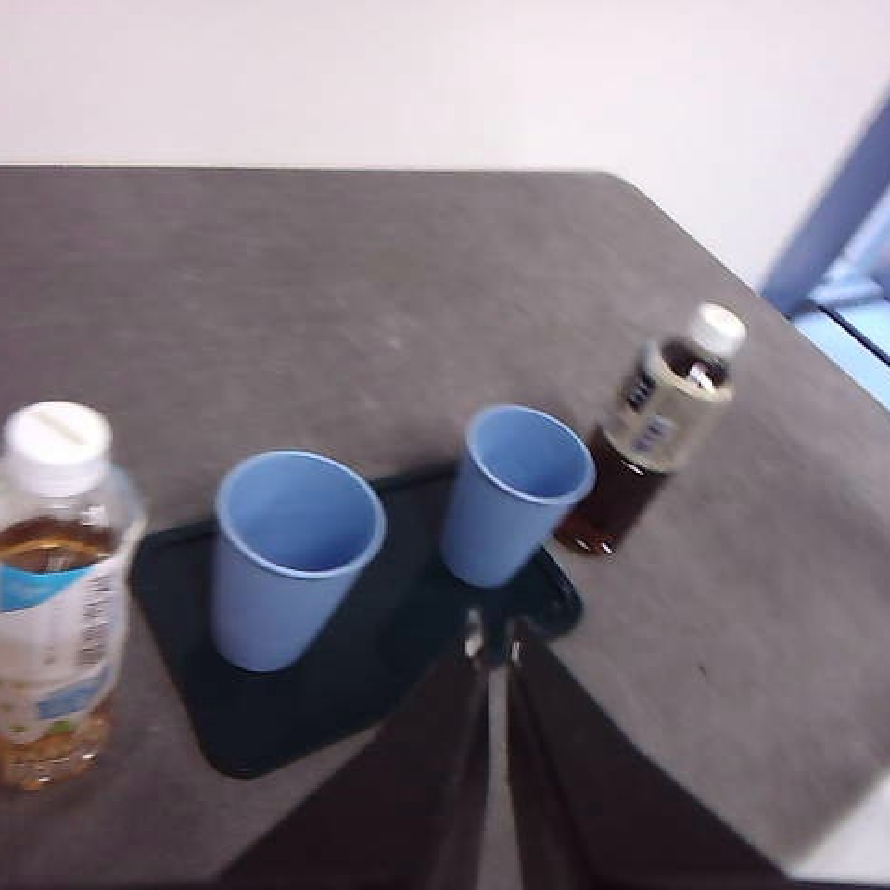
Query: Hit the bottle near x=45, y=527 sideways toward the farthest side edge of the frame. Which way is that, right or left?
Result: right
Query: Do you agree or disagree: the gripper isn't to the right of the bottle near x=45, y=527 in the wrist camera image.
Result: disagree
